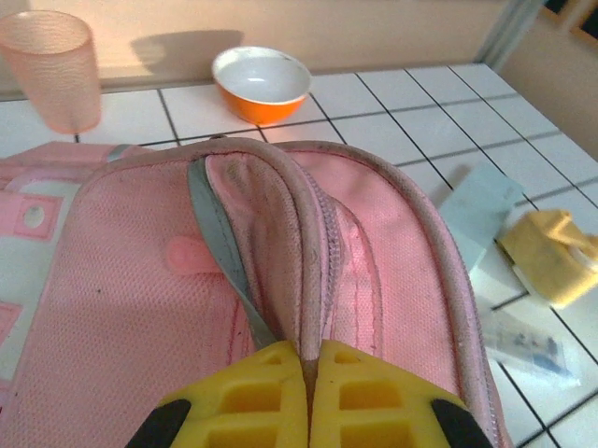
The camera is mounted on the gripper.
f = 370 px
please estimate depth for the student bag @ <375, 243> 11.3 centimetres.
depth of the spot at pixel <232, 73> 45.1 centimetres.
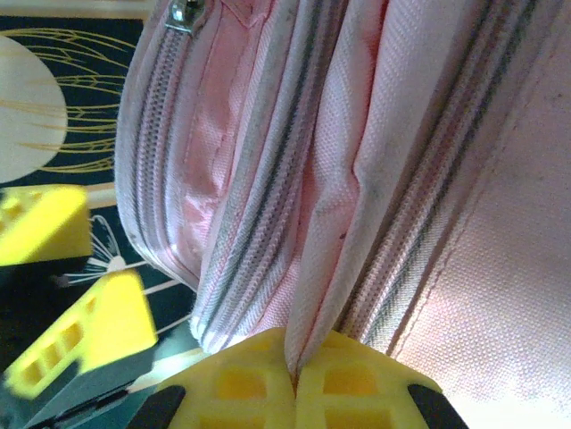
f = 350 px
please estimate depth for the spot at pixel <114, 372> 14.8 centimetres.
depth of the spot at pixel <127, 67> 67.0 centimetres.
